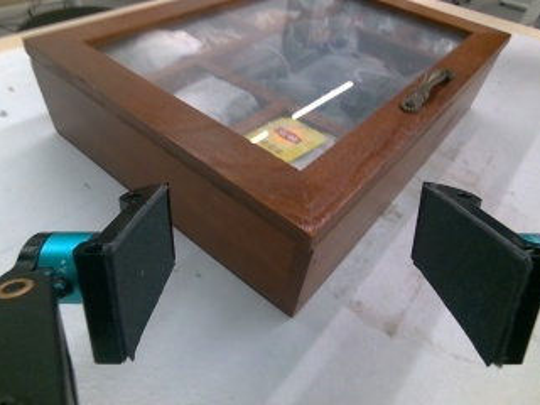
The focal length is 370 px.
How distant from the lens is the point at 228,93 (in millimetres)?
192

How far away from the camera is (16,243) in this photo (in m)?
0.174

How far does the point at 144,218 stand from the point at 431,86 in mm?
174

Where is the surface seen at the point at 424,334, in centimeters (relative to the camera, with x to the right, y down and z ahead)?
(6.9, 5.9, 16.4)

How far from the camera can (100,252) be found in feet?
0.231

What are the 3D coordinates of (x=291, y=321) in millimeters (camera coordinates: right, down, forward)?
(9, 52, 161)

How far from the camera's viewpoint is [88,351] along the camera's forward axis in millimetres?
143

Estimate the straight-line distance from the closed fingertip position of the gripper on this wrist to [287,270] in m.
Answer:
0.035

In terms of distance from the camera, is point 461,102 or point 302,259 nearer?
point 302,259

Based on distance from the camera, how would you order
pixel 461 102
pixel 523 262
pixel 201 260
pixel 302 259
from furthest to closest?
pixel 461 102, pixel 201 260, pixel 302 259, pixel 523 262

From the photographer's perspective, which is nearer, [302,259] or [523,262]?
[523,262]

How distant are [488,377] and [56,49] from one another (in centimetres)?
25.9

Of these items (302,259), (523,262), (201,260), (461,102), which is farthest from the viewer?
(461,102)

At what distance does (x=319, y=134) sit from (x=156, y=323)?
112 mm

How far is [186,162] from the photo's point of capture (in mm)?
151

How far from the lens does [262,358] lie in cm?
14.9

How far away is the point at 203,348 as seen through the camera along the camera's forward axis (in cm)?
14.9

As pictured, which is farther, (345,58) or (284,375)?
(345,58)

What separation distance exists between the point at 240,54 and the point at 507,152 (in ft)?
0.680

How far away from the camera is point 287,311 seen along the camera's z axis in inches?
6.29

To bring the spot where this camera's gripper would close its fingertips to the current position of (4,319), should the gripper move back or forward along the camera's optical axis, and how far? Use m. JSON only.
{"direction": "back", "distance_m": 0.057}

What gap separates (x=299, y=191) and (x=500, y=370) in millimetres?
116

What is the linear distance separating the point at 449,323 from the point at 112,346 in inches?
5.95

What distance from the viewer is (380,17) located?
0.984 feet

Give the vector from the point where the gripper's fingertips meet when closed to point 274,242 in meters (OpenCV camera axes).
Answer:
(-0.006, 0.007, 0.025)

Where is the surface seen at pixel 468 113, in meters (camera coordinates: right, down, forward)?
(0.165, -0.074, 0.308)

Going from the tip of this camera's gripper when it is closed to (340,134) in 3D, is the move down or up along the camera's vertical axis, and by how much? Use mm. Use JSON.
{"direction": "up", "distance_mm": 40}
